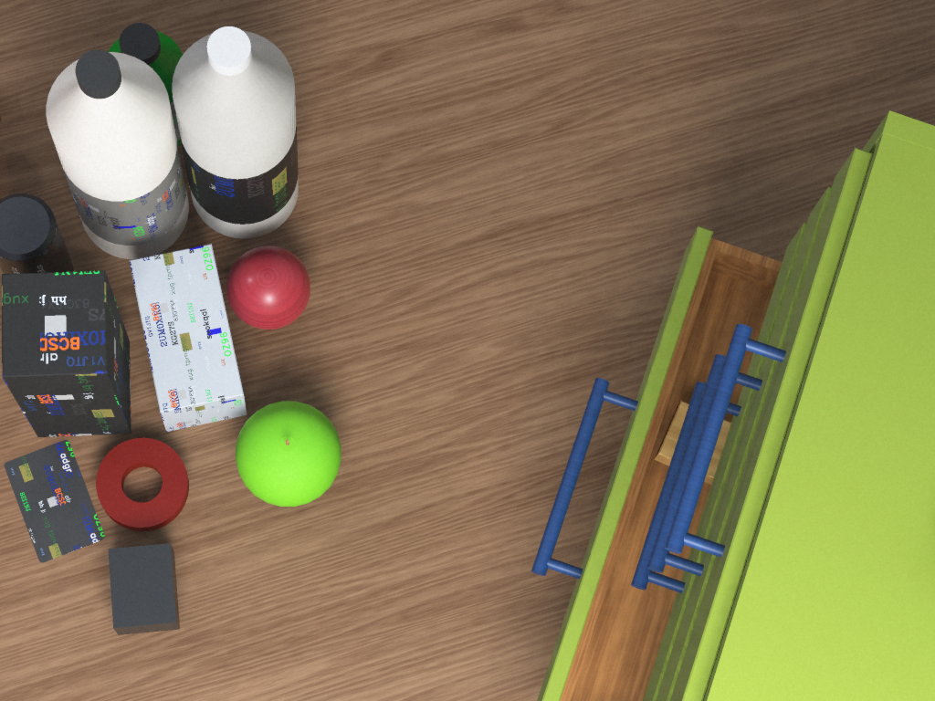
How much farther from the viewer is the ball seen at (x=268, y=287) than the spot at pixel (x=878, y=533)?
approx. 1.3ft
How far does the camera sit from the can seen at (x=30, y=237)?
approx. 5.6ft
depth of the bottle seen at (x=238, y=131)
approx. 5.3ft
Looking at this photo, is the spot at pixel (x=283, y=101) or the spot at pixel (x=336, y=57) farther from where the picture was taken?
the spot at pixel (x=336, y=57)
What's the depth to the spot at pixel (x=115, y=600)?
approx. 5.7ft
